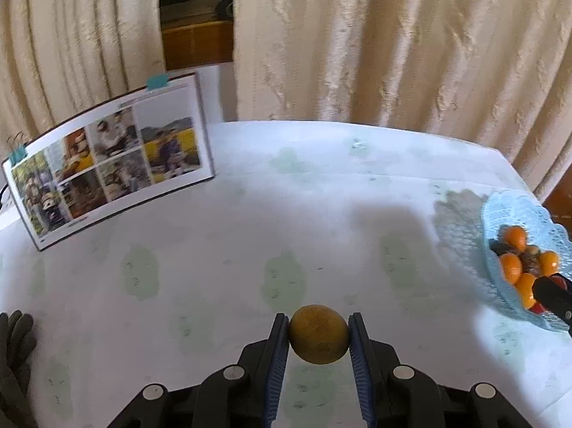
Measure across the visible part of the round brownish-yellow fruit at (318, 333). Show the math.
Actual span ≈ 2.7 cm
Opposite edges: (318, 304), (318, 364)
Span in pixels = 364 − 304 = 60 px
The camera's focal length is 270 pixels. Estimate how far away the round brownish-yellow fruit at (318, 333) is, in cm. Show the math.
Depth = focal length × actual span / span in pixels = 270 × 2.7 / 60 = 12.2 cm
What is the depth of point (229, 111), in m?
0.62
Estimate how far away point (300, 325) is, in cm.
11.4
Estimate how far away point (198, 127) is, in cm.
28.3
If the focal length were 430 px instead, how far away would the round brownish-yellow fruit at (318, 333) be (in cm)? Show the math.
Depth = focal length × actual span / span in pixels = 430 × 2.7 / 60 = 19.4 cm
